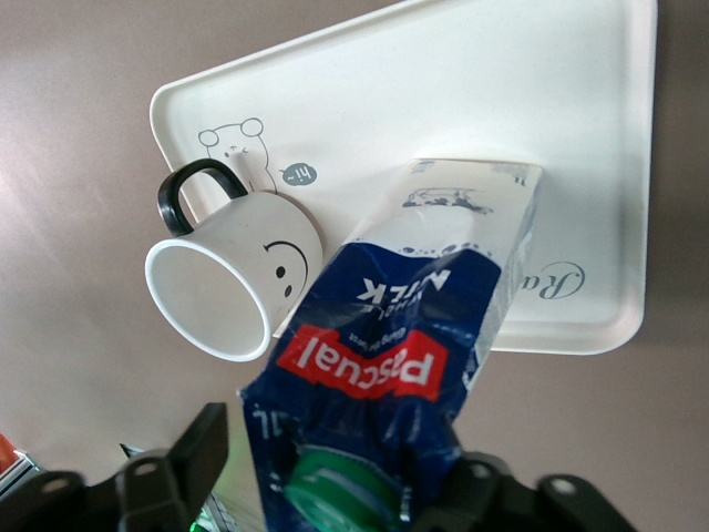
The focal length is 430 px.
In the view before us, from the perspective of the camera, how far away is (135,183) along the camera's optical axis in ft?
1.22

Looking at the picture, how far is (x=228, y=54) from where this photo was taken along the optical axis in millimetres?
271

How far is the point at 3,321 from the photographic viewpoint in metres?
0.68

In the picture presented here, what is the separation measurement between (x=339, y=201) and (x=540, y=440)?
0.25 metres

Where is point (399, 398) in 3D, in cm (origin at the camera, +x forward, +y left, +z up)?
(11.9, -1.2, -3.6)

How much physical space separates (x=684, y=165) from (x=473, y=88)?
0.357ft

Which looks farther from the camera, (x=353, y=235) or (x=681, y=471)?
(x=681, y=471)

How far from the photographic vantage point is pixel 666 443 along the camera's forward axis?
0.30 m

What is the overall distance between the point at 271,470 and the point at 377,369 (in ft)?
0.14

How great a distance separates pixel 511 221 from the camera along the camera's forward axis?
0.19 meters

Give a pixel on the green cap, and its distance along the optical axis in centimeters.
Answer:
(338, 488), 10.9 centimeters

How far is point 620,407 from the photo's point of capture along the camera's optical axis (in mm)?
297

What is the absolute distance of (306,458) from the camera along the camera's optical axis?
11.6 centimetres

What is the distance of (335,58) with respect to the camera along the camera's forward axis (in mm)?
244

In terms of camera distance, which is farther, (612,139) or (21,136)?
(21,136)

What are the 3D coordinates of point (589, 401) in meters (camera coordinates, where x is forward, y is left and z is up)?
(0.306, -0.167, -0.096)

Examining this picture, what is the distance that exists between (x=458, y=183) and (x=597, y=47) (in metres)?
0.09
